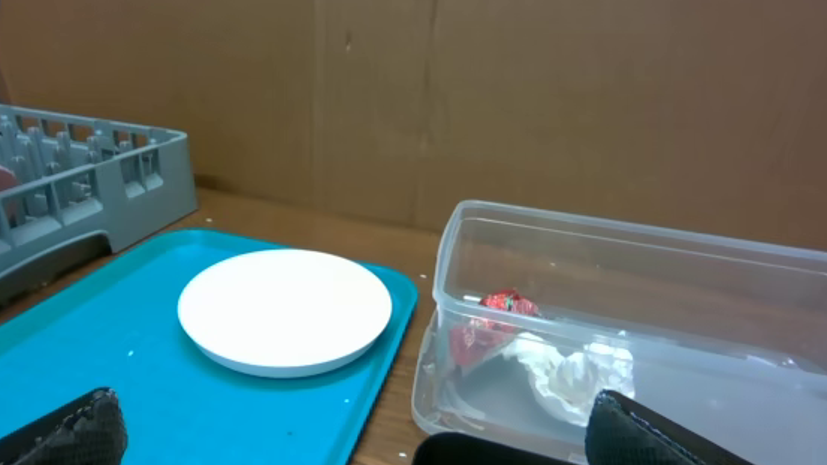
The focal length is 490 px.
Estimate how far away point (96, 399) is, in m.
0.087
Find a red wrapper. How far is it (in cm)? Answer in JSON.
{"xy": [479, 337], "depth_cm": 30.2}
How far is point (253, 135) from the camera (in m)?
0.680
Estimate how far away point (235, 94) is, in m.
0.664
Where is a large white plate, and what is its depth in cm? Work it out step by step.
Location: (283, 308)
Edges: (178, 313), (389, 313)
Apparent span = 389 − 178 = 211 px
Physical span ≈ 17.8 cm
Depth = focal length × physical span / apparent span = 490 × 17.8 / 211 = 41.3 cm
